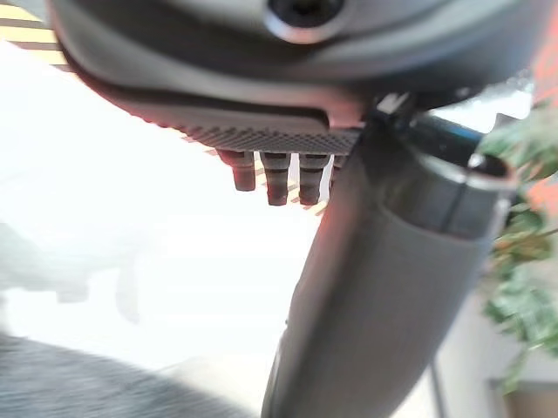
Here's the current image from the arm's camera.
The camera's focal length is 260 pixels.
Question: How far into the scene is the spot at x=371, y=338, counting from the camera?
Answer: 0.058 meters

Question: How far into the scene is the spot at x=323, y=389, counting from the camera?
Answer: 0.067 meters

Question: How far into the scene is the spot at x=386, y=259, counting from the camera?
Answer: 0.052 meters

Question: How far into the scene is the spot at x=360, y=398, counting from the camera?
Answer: 0.064 meters

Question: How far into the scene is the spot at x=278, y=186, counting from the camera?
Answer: 0.176 meters

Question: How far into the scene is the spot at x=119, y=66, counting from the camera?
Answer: 0.048 meters

